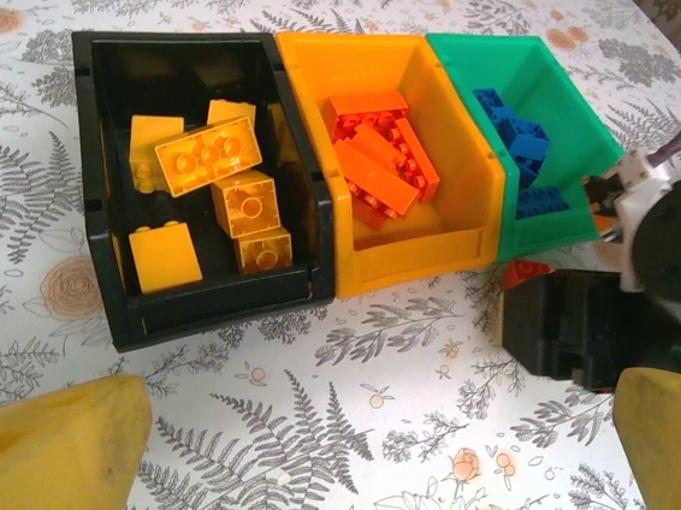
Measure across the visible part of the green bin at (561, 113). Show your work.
Physical size ≈ 18.2 cm
Opposite edges: (506, 37), (573, 242)
Apparent size = √((573 − 506)² + (242 − 37)²) = 216 px
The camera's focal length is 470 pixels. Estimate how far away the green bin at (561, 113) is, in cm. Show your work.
Distance = focal length × physical size / apparent size = 470 × 18.2 / 216 = 39.6 cm
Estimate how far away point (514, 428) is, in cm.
30.1
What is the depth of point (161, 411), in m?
0.252
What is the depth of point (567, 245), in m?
0.399
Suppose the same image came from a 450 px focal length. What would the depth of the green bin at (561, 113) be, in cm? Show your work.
Distance = focal length × physical size / apparent size = 450 × 18.2 / 216 = 37.9 cm
